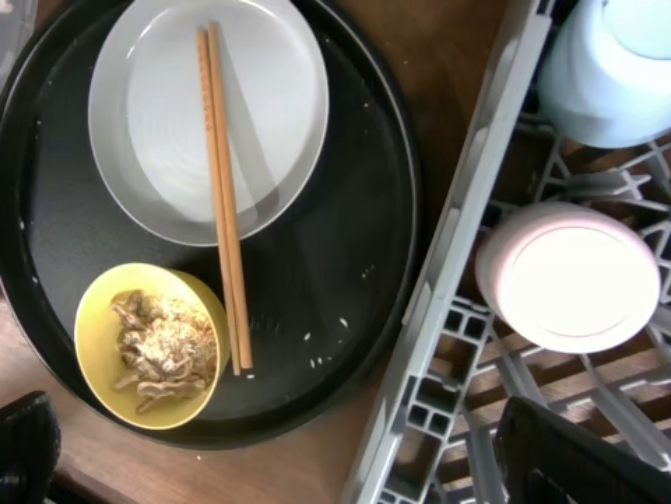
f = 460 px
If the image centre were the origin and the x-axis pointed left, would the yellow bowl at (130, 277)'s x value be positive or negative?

Positive

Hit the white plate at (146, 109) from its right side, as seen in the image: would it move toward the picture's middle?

No

